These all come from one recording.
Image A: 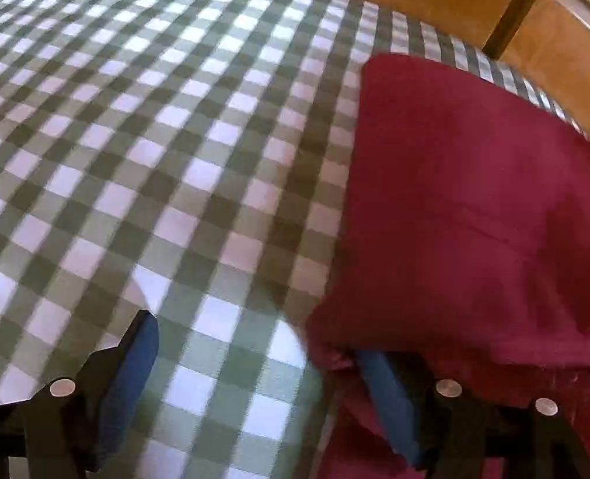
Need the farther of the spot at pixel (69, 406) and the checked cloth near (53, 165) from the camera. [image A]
Probably the checked cloth near (53, 165).

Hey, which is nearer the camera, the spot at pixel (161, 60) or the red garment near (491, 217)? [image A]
Going with the red garment near (491, 217).

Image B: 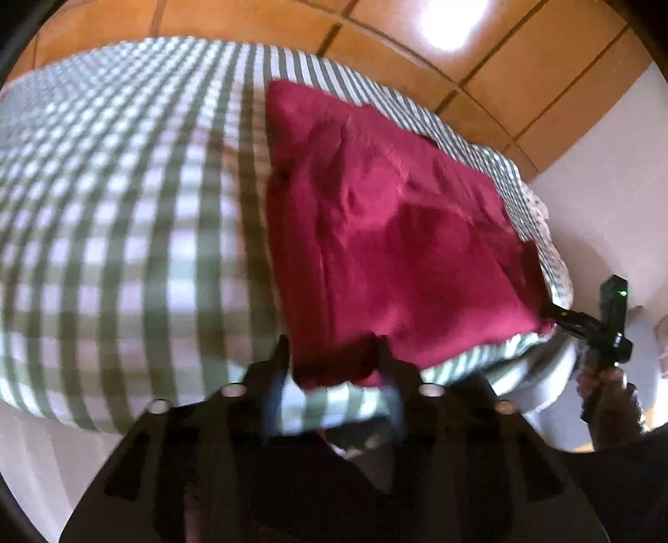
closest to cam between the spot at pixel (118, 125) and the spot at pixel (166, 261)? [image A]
It looks like the spot at pixel (166, 261) is nearer.

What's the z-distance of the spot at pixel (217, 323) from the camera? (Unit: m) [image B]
Roughly 0.137 m.

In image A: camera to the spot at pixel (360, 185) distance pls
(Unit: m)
Approximately 0.177 m.

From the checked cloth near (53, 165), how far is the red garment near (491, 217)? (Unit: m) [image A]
Around 0.220 m.

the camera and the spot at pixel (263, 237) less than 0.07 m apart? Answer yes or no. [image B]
no

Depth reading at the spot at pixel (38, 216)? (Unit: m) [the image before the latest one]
0.133 m.

